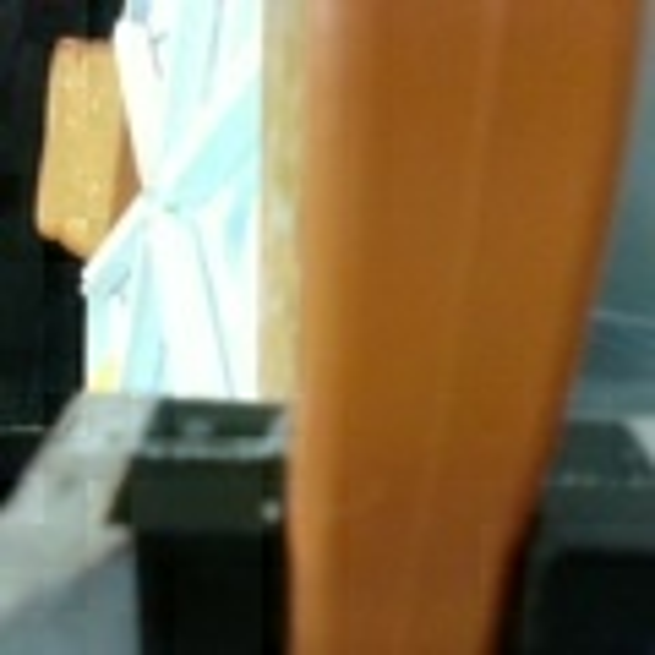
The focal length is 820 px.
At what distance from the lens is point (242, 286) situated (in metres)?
0.20

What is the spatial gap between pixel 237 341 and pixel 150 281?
0.05 m

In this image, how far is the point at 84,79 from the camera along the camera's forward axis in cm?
31.8

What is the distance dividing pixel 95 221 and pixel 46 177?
5.8cm

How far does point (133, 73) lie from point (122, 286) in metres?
0.07

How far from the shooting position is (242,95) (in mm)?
170

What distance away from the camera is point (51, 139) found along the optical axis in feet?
1.13

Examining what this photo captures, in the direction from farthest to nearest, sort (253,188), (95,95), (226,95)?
(95,95), (253,188), (226,95)

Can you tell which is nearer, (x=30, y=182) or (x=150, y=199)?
(x=150, y=199)

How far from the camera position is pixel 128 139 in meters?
0.30

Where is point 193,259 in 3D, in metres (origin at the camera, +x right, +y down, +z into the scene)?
(-0.041, -0.024, 0.211)

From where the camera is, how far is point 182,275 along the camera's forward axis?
0.21m

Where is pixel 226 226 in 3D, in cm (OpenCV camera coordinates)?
(-3.3, -3.3, 21.4)

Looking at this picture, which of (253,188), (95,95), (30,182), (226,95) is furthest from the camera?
(30,182)

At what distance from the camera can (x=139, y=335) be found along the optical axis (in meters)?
0.24

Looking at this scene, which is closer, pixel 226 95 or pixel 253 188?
pixel 226 95

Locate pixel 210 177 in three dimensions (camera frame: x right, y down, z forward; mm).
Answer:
(-37, -45, 211)

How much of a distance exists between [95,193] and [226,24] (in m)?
0.12

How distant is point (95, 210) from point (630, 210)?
20.5cm

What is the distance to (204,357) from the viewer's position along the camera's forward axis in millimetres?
190

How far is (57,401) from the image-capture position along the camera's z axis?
0.69m

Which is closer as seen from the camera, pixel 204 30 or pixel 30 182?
pixel 204 30

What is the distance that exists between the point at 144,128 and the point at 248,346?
3.69 inches
